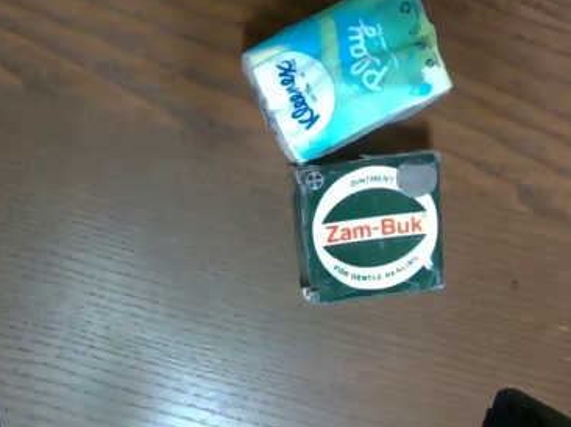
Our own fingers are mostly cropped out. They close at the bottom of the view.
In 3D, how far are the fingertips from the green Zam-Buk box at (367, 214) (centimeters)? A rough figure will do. 15
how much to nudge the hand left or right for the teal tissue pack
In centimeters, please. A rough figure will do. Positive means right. +4
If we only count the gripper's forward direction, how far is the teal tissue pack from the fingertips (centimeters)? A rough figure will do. 14
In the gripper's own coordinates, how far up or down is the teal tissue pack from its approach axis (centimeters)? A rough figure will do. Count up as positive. +4
